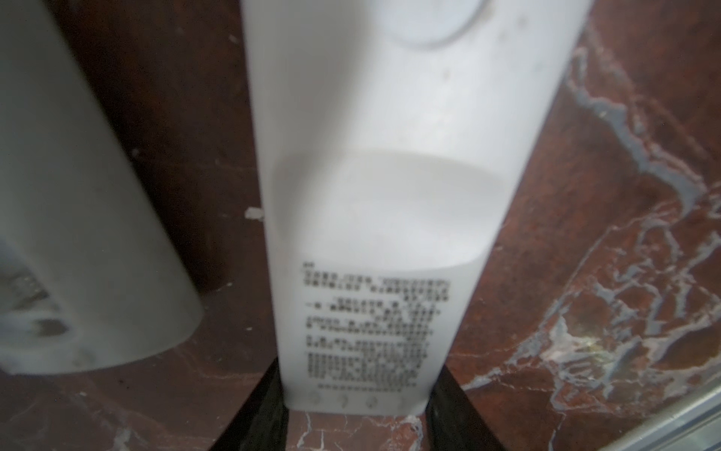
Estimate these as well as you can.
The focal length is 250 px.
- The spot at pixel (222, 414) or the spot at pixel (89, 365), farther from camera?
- The spot at pixel (222, 414).
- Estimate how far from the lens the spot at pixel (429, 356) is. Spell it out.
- Three inches.
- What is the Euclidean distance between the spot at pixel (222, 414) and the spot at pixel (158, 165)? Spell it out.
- Four inches.
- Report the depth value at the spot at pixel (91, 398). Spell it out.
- Four inches.
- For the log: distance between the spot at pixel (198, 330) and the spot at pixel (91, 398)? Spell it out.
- Three inches.
